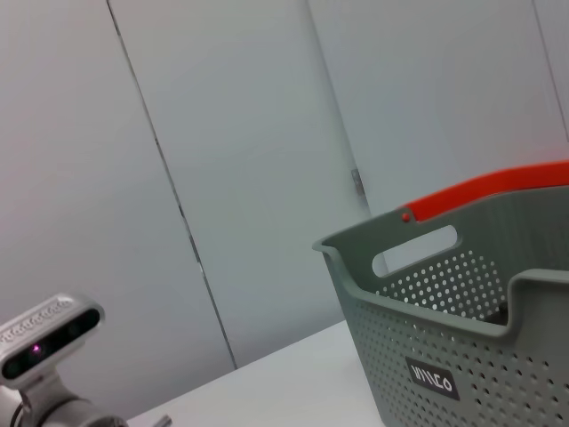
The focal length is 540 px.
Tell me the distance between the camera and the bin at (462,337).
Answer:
33.3 centimeters
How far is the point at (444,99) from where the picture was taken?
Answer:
68.2 centimeters
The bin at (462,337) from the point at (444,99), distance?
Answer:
42.2 centimeters
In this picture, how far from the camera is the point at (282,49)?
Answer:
89.6 centimeters
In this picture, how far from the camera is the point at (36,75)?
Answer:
81.9 centimeters
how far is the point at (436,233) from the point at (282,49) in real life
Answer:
39.2 centimeters
